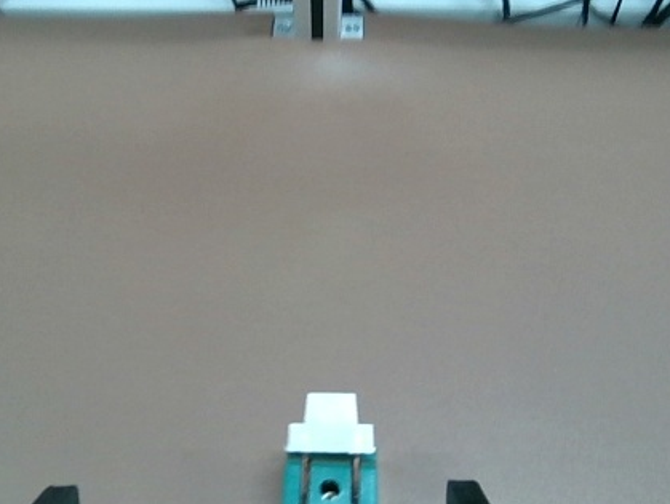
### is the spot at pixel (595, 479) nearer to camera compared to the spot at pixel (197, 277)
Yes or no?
Yes.

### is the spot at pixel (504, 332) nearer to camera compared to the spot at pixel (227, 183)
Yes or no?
Yes.

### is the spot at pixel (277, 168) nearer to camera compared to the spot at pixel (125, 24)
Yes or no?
Yes.

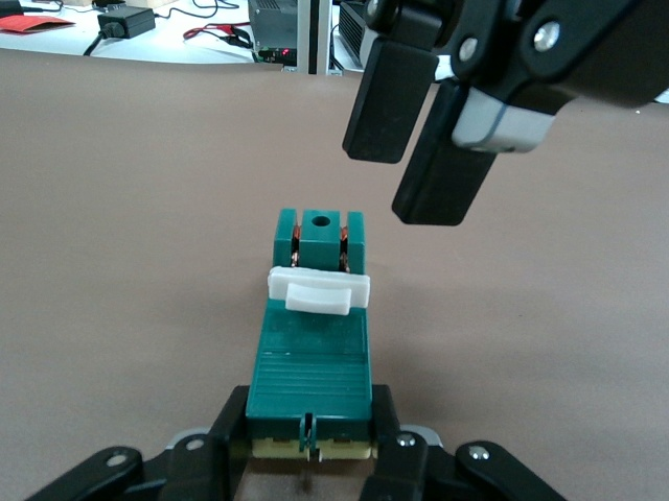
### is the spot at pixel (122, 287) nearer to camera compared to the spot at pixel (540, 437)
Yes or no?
No.

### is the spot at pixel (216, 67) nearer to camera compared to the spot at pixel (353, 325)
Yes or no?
No.

